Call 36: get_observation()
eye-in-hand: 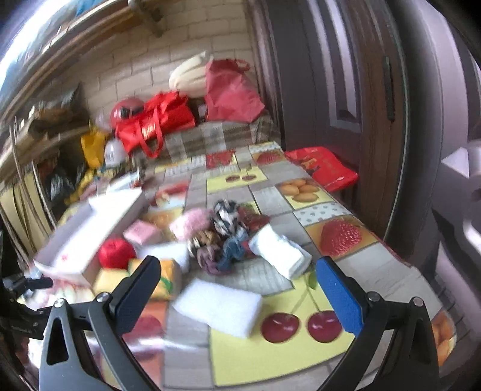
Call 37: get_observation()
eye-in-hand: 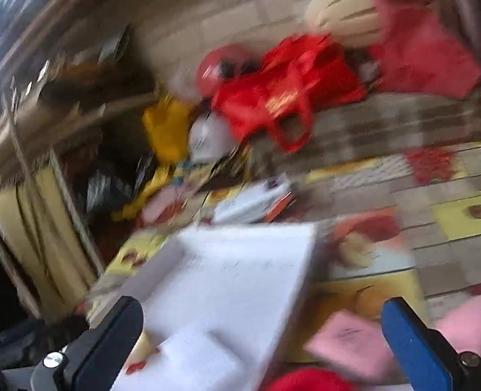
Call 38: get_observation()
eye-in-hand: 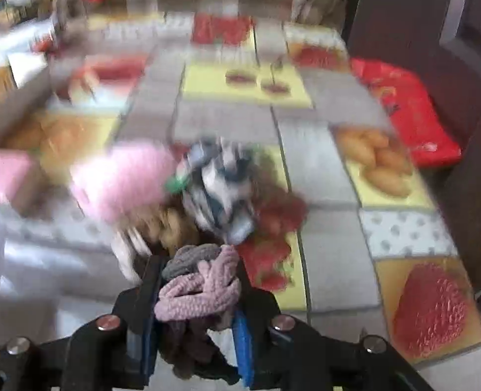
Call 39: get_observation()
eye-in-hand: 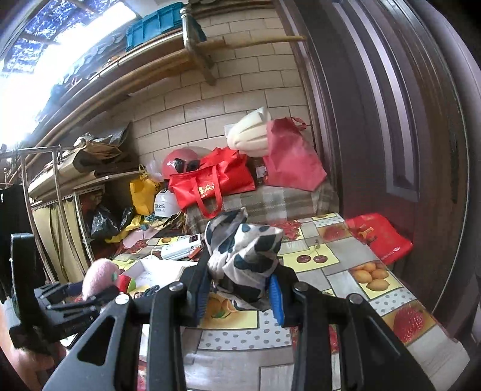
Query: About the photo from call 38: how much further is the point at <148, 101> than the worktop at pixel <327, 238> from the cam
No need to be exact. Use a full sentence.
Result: The point at <148, 101> is more remote from the camera than the worktop at pixel <327, 238> by 0.10 metres.
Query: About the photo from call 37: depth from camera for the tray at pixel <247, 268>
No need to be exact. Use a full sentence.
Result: The range from the camera to the tray at pixel <247, 268> is 0.39 metres.
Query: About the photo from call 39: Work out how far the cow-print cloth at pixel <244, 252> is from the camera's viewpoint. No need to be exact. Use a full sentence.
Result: From where the picture was taken, the cow-print cloth at pixel <244, 252> is about 0.09 metres away.
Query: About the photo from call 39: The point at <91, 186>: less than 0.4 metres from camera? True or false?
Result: false
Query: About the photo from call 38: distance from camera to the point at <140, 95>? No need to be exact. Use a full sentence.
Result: The point at <140, 95> appears at a camera distance of 0.32 metres.
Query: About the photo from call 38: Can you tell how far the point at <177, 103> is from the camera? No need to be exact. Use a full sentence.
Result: The camera is separated from the point at <177, 103> by 0.32 metres.
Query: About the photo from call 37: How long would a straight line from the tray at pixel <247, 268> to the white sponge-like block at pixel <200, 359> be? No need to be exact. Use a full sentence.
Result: A straight line from the tray at pixel <247, 268> to the white sponge-like block at pixel <200, 359> would be 0.16 metres long.
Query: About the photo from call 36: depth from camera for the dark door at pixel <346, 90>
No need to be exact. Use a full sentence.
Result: The dark door at pixel <346, 90> has a depth from the camera of 0.51 metres.
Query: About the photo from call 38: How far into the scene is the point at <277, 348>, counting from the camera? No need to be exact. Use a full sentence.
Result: As far as I can tell, the point at <277, 348> is 0.08 metres from the camera.
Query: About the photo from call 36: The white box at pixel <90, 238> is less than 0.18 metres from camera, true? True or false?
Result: false
